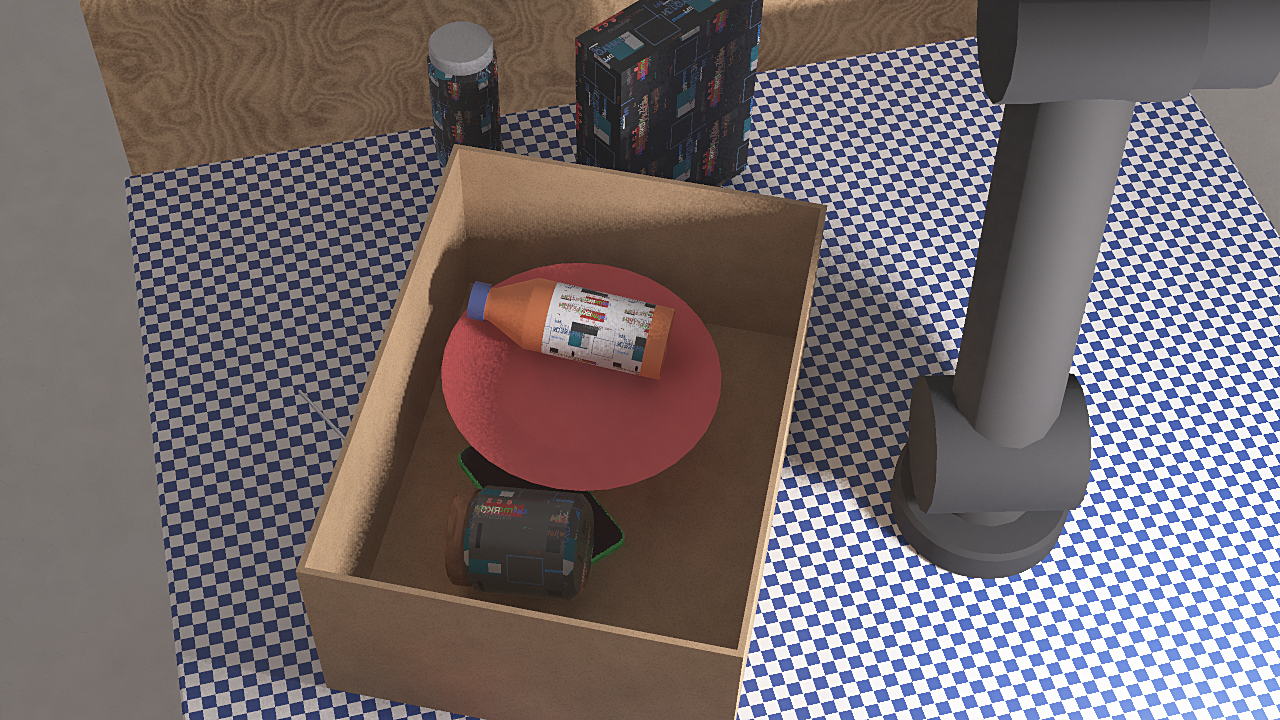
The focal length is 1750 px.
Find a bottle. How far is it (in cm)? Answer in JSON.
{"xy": [578, 324], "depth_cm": 133.5}
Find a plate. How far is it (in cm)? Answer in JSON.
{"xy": [581, 401], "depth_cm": 136.2}
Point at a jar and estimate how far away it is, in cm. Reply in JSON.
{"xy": [520, 542], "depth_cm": 127.2}
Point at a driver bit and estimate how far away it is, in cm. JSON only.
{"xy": [322, 415], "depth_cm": 143.4}
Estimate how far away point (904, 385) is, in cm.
146.9
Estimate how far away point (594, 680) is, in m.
1.192
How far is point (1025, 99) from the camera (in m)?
1.062
